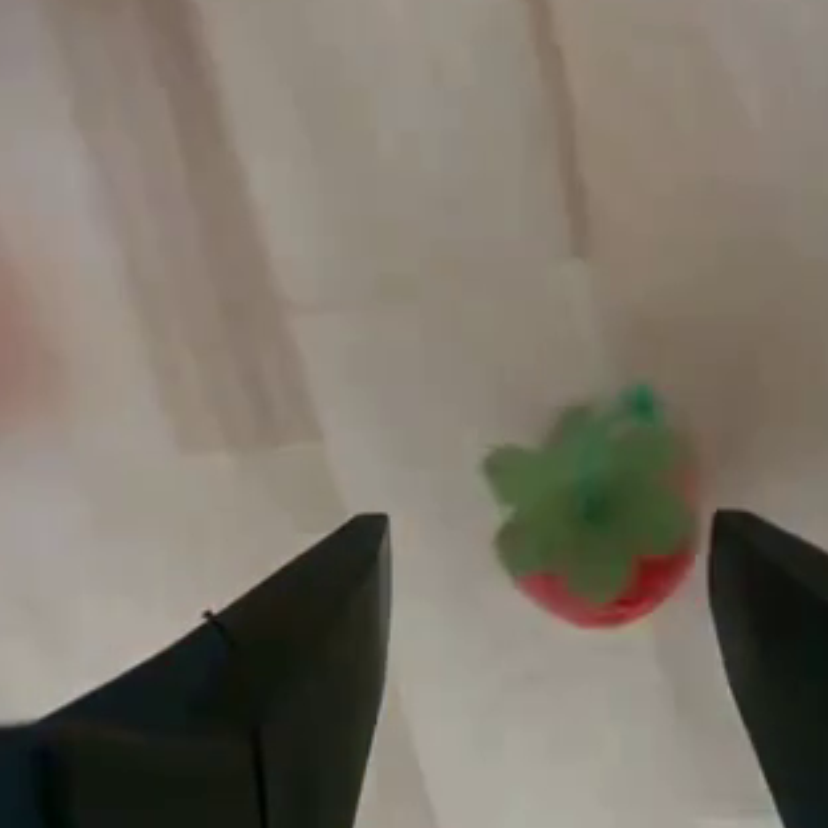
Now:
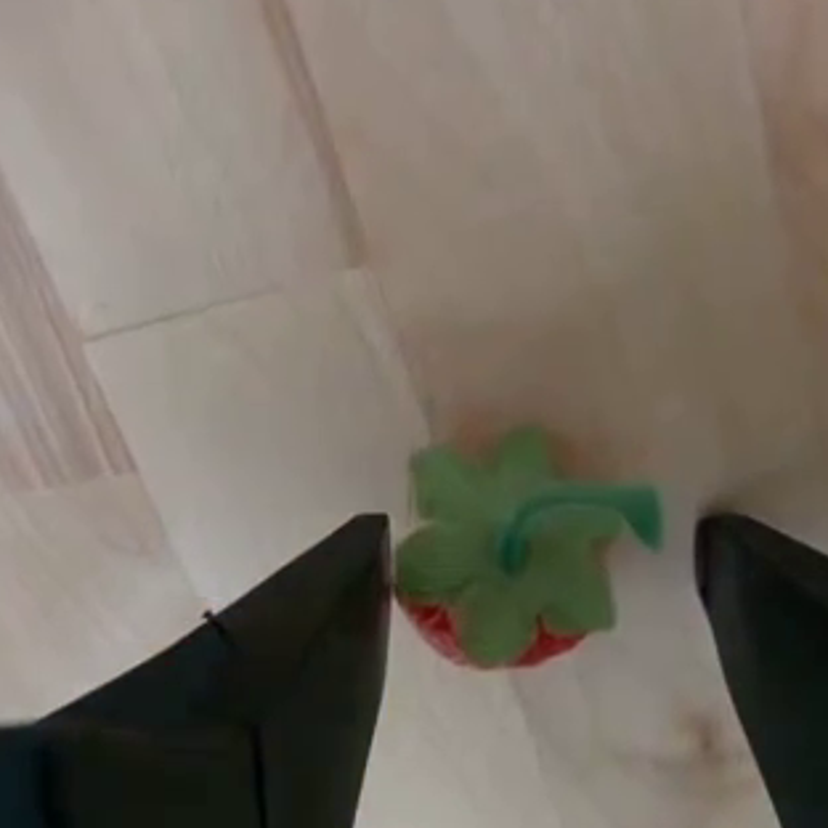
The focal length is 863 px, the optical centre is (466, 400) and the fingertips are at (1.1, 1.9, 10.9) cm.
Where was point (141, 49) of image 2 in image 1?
[403, 42]
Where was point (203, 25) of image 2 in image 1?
[468, 24]
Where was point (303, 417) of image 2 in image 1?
[499, 395]
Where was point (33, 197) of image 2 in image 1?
[266, 176]
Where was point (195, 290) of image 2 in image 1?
[414, 270]
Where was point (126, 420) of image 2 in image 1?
[320, 391]
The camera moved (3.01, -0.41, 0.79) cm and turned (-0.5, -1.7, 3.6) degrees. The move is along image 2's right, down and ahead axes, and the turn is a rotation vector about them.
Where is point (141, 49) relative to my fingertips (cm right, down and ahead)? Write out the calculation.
Same point in image 1: (403, 42)
Lens distortion: small
With the camera's turn undone = (403, 42) rotated by (0.5, 1.7, -3.6) degrees = (406, 38)
Disparity in x = 406 - 141 = 265 px
Pixels from centre = 406 - 466 = -60 px
Depth = (focal length * move right - pixels from centre * move ahead) / disparity = (863 * 3.01 - (-60) * 0.79) / 265 = (2597.63 - (-47.4)) / 265 = 2645.03 / 265 = 10.0 cm
Right of the camera = (x - centre x) * depth / focal length = (141 - 466) * 10.0 / 863 = -3.8 cm
Down from the camera = (y - centre y) * depth / focal length = (49 - 400) * 10.0 / 863 = -4.1 cm
Offset = (right, down, depth) - fingertips = (-3.8, -4.1, 10.0) - (1.1, 1.9, 10.9) = (-4.9, -6.0, -0.9) cm
Between the fingers? no
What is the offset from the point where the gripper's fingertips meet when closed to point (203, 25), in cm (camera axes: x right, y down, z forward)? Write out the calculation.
Same point in image 1: (468, 24)
Lens distortion: small
With the camera's turn undone = (468, 24) rotated by (0.5, 1.7, -3.6) degrees = (470, 15)
Disparity in x = 470 - 203 = 267 px
Pixels from centre = 470 - 466 = 4 px
Depth = (focal length * move right - pixels from centre * move ahead) / disparity = (863 * 3.01 - 4 * 0.79) / 267 = (2597.63 - 3.16) / 267 = 2594.47 / 267 = 9.7 cm
Right of the camera = (x - centre x) * depth / focal length = (203 - 466) * 9.7 / 863 = -3.0 cm
Down from the camera = (y - centre y) * depth / focal length = (25 - 400) * 9.7 / 863 = -4.2 cm
Offset = (right, down, depth) - fingertips = (-3.0, -4.2, 9.7) - (1.1, 1.9, 10.9) = (-4.1, -6.1, -1.2) cm
Between the fingers? no
